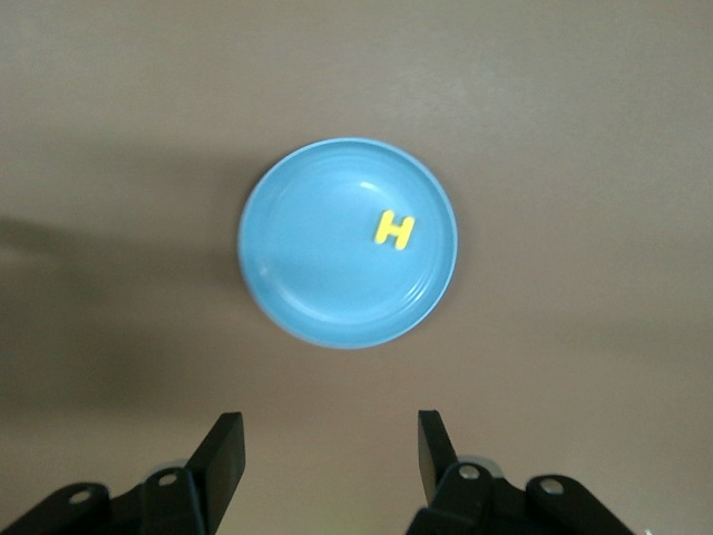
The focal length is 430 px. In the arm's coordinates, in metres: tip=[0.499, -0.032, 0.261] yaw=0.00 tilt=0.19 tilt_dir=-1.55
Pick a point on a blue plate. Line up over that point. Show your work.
Blue plate: pixel (348, 236)
Spot straight below the gripper: (343, 250)
Error right in the picture ~ 0.005 m
Error up in the picture ~ 0.013 m
Picture right, in the arm's axes = (cos(yaw), sin(yaw)) = (cos(0.00), sin(0.00)) = (1.000, 0.000)
Picture up, in the arm's axes = (-sin(yaw), cos(yaw)) = (0.000, 1.000)
Move = error right * picture right + error up * picture up = 0.005 * (1.000, 0.000) + 0.013 * (0.000, 1.000) = (0.005, 0.013) m
Target = tip + move = (0.499, -0.032) + (0.005, 0.013) = (0.504, -0.019) m
Distance to move = sqrt(0.005**2 + 0.013**2) = 0.014 m
Already lined up (within 0.02 m)? 0.014 < 0.02, so yes
